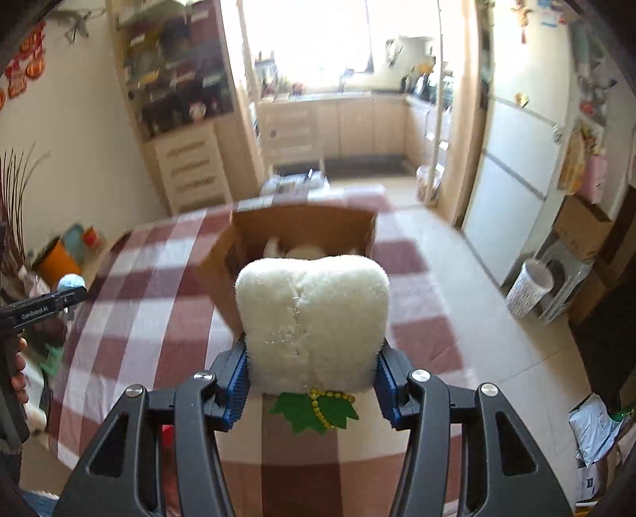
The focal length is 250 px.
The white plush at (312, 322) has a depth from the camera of 9.3 centimetres.
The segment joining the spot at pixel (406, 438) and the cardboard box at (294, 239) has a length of 35.5 centimetres.
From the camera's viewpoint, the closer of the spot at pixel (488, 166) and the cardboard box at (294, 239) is the cardboard box at (294, 239).
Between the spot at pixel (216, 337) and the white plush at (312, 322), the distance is 35.9 centimetres.
